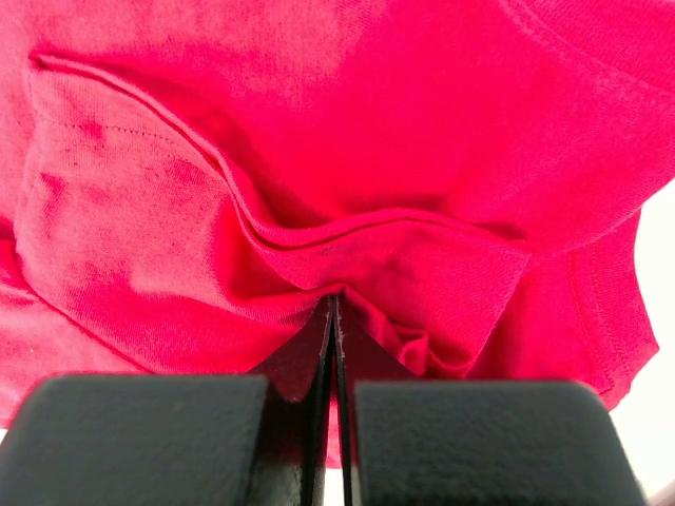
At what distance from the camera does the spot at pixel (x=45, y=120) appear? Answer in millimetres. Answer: Roughly 124 mm from the viewpoint.
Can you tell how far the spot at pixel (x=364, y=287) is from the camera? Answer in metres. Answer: It's about 0.139 m away.
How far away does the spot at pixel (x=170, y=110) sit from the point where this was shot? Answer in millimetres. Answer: I'd say 118 mm.
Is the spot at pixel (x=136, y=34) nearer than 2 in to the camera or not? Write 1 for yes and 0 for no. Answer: 0
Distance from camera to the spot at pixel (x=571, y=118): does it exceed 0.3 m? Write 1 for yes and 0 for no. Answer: 0
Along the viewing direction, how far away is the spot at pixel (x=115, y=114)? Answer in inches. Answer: It's about 4.8 in away.
